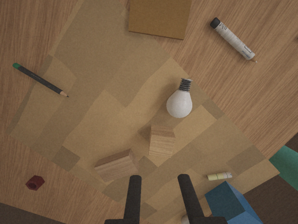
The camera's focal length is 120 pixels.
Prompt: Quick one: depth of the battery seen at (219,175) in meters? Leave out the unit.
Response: 0.229

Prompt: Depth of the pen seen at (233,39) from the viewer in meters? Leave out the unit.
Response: 0.153

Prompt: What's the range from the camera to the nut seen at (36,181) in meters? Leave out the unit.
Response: 0.245

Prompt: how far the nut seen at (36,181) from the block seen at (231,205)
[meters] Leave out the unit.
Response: 0.380

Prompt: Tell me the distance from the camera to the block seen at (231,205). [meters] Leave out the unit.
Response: 0.210

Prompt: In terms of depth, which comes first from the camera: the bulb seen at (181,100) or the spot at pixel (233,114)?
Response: bulb seen at (181,100)

